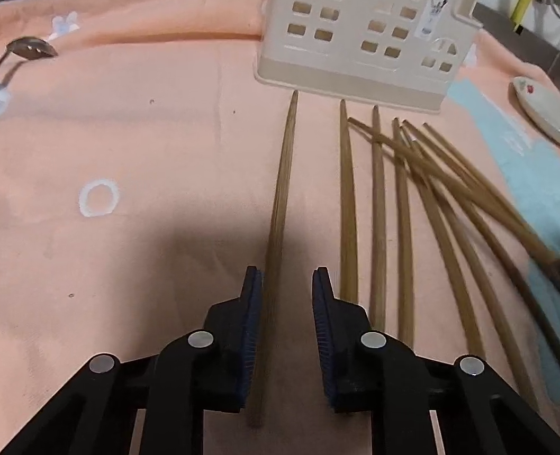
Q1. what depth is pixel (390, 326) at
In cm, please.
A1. 14.8 cm.

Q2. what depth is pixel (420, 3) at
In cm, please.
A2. 19.4 cm.

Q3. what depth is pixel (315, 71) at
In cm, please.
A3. 25.0 cm.

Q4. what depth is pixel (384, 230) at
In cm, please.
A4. 18.1 cm.

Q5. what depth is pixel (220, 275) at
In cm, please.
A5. 14.9 cm.

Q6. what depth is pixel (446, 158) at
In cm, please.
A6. 23.9 cm.

